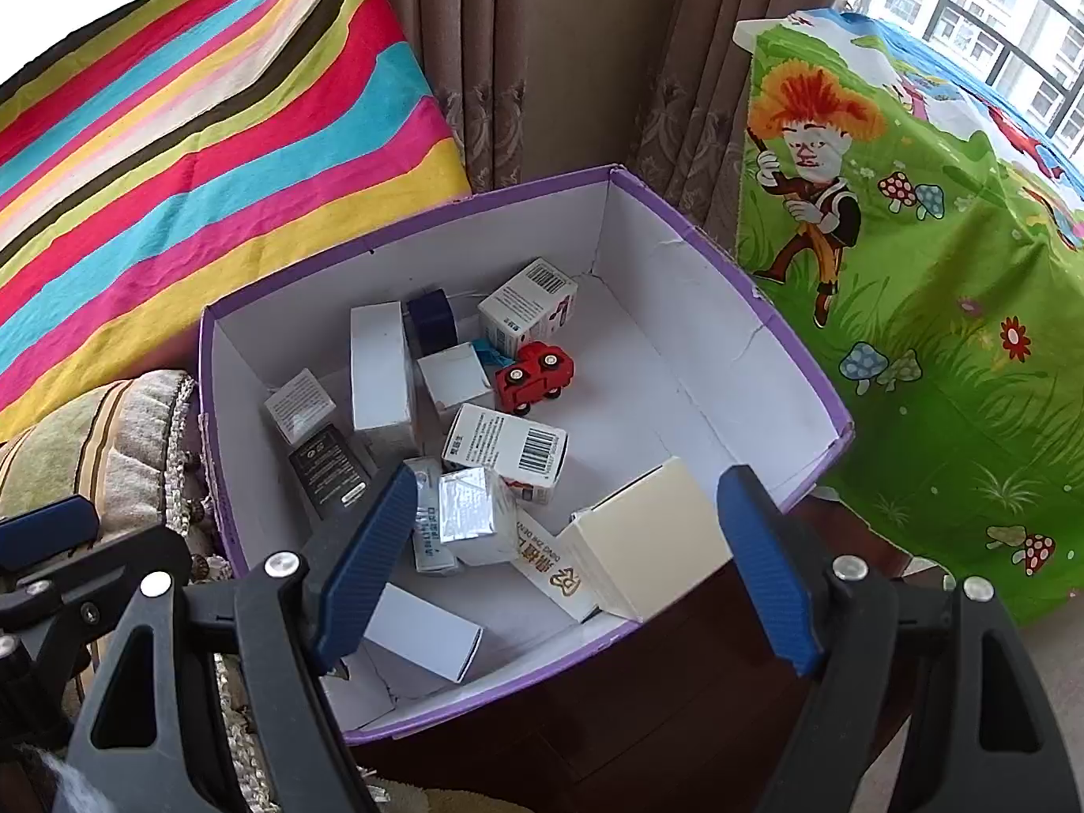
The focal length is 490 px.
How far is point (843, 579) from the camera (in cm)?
6.6
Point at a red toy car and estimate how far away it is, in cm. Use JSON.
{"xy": [541, 370], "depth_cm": 32.0}
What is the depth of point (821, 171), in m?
0.379
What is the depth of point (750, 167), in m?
0.431
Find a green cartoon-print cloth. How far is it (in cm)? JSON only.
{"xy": [971, 299], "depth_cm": 31.1}
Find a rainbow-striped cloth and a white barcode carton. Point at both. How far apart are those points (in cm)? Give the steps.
Rainbow-striped cloth: at (251, 114), depth ≈ 35.6 cm
White barcode carton: at (532, 306), depth ≈ 33.7 cm
Gap across the image ≈ 33.7 cm
Depth gap = 35.6 − 33.7 = 1.9 cm
Straight-line distance = √(gap across the image² + depth gap²) = √(33.7² + 1.9²) = 33.8 cm
